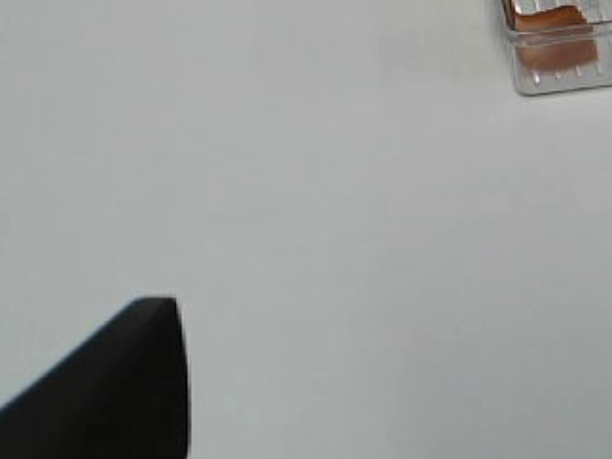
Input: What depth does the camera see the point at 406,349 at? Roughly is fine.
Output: 16 inches
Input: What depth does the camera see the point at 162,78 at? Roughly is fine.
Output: 20 inches
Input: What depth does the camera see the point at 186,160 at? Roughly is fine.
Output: 19 inches
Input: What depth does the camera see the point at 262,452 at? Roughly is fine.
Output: 15 inches
